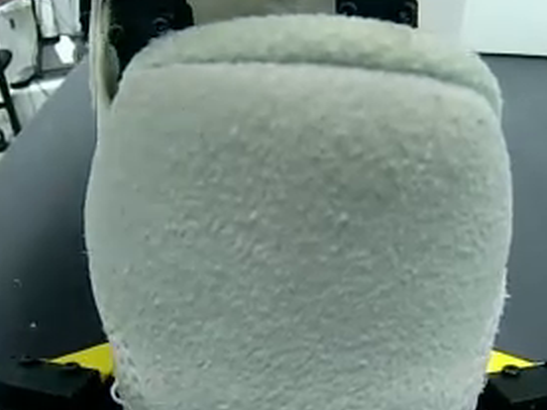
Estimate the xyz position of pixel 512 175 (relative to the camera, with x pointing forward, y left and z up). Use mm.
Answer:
(214, -138, 17)

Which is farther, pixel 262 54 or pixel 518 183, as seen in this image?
pixel 518 183

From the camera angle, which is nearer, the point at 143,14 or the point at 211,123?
the point at 211,123

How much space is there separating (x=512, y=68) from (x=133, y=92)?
41.9cm

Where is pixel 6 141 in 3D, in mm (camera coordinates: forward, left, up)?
(1766, 1328, 302)

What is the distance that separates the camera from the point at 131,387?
6.4 centimetres

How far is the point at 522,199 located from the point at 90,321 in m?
0.22

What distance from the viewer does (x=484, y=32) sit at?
14.71 inches

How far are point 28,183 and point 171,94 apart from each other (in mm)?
226

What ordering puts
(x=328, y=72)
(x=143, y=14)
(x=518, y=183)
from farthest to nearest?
(x=518, y=183) → (x=143, y=14) → (x=328, y=72)

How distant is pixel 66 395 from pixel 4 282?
13.2cm

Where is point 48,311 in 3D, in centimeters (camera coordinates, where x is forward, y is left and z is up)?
(15.3, 9.4, -4.5)

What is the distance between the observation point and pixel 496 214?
5.5 centimetres

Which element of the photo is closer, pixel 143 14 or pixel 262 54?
pixel 262 54

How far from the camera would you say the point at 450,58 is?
0.168ft

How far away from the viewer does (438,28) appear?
41.4cm

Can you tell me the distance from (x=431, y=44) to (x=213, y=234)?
39 millimetres

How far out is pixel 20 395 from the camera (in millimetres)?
67

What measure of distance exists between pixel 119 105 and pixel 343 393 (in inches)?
2.09

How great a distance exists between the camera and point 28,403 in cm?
6.7

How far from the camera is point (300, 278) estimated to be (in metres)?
0.05

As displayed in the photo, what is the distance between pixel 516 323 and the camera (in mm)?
137

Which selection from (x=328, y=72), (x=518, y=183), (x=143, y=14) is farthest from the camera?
(x=518, y=183)
